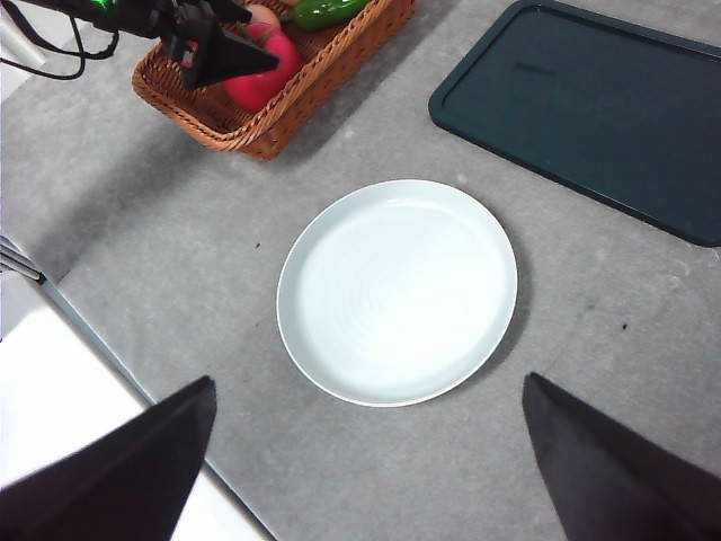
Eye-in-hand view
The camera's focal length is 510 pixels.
The width of the white plate is 7.3 in.
The distance from the camera to the white plate comes out to 15.5 in.
The range from the camera to the dark tray is 16.1 in.
Taking depth into account, the dark tray at pixel x=608, y=112 and the white plate at pixel x=397, y=291 are 8.8 in apart.
